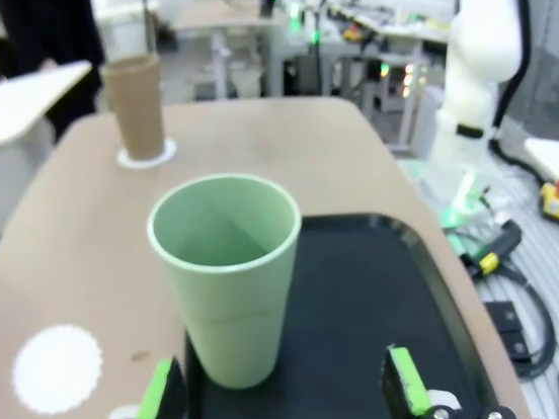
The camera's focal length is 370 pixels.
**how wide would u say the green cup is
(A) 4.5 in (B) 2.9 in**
B

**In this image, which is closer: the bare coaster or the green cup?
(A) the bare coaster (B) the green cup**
B

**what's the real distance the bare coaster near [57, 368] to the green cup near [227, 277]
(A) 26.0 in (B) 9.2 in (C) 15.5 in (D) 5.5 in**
B

